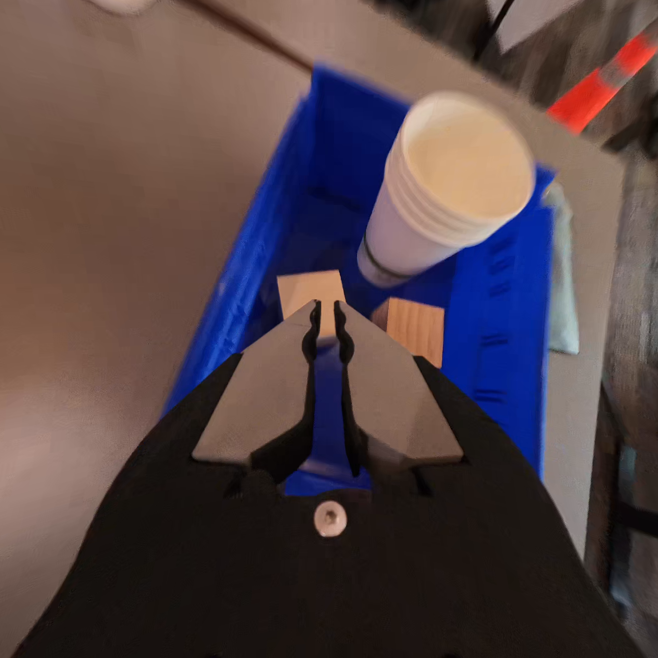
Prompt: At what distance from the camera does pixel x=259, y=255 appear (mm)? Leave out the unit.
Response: 196

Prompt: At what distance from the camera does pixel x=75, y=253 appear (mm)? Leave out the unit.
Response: 236

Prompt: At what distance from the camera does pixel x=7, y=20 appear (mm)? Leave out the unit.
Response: 269

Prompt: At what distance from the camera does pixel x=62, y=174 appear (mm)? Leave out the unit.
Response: 248

